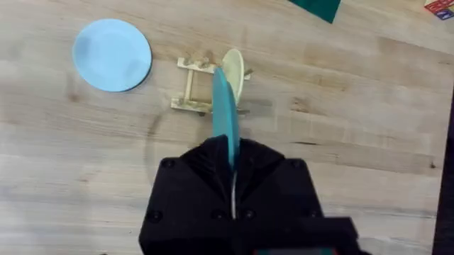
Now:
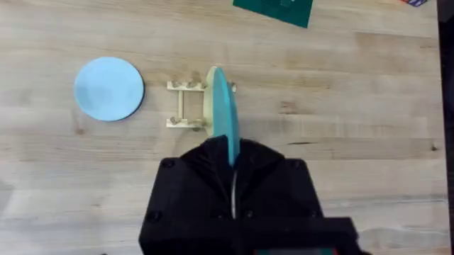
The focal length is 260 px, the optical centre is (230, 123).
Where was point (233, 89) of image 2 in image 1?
[247, 77]
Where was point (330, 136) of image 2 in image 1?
[337, 140]
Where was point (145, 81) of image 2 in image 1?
[153, 53]
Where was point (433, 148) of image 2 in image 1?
[431, 165]
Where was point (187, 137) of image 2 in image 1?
[192, 120]
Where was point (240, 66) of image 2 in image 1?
[257, 53]
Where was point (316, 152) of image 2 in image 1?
[319, 155]
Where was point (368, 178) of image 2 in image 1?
[366, 187]
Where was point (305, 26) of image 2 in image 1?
[330, 21]
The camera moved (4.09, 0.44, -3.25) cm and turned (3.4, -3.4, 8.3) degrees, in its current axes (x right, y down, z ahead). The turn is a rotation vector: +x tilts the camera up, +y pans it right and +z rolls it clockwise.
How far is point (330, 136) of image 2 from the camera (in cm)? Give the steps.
Same point in image 1: (337, 140)
Lens distortion: small
Without the rotation = (337, 140) rotated by (-3.4, 3.4, -8.3) degrees = (358, 139)
Disparity in x = 358 - 330 = 28 px
Pixels from centre = 358 - 230 = 128 px
Depth = (focal length * move right - pixels from centre * move ahead) / disparity = (260 * 4.09 - 128 * (-3.25)) / 28 = (1063.4 - (-416)) / 28 = 1479.4 / 28 = 52.8 cm
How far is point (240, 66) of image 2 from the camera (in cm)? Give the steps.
Same point in image 1: (257, 53)
Lens distortion: small
Without the rotation = (257, 53) rotated by (-3.4, 3.4, -8.3) degrees = (263, 65)
Disparity in x = 263 - 240 = 23 px
Pixels from centre = 263 - 230 = 33 px
Depth = (focal length * move right - pixels from centre * move ahead) / disparity = (260 * 4.09 - 33 * (-3.25)) / 23 = (1063.4 - (-107.25)) / 23 = 1170.65 / 23 = 50.9 cm
